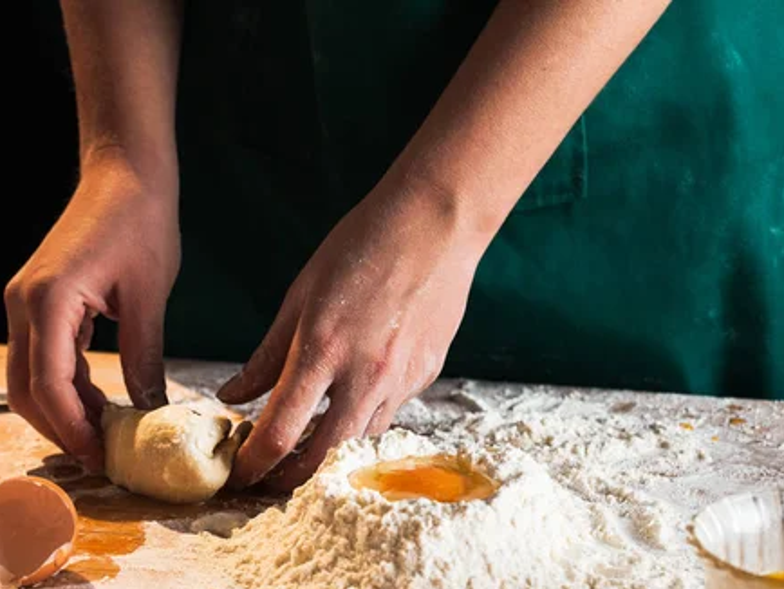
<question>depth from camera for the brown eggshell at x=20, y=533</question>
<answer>Maybe 84.2 cm.</answer>
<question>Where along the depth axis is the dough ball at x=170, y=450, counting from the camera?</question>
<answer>About 90.3 cm.</answer>
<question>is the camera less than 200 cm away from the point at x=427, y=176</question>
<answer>Yes</answer>
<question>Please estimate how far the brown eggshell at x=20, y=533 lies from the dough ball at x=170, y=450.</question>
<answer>That's roughly 9.3 cm.</answer>
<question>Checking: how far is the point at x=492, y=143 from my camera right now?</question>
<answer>Close to 93.1 cm.</answer>
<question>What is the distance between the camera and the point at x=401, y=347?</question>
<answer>The point at x=401, y=347 sits about 91.7 cm away.</answer>
